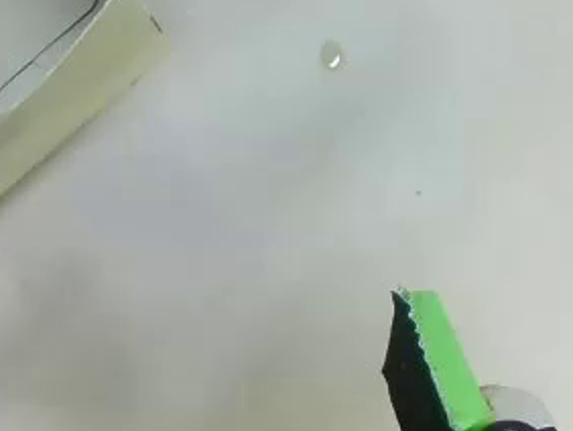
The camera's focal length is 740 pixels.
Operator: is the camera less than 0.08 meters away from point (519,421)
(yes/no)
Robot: no
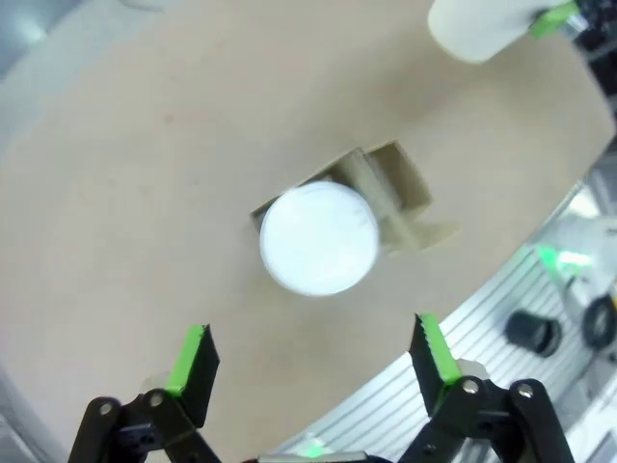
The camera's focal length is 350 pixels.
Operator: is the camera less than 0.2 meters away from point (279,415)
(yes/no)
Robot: no
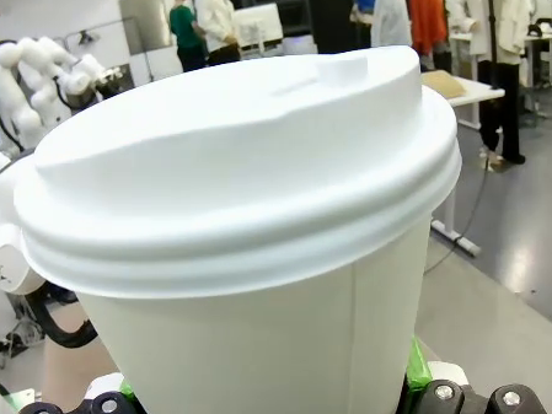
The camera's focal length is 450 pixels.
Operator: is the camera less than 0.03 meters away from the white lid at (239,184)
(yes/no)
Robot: no
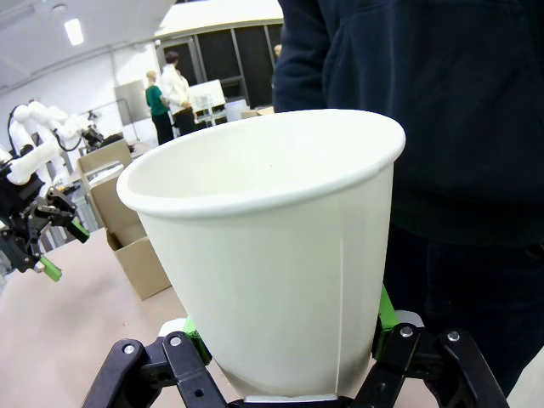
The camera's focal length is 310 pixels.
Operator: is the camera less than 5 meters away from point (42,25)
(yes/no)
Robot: yes
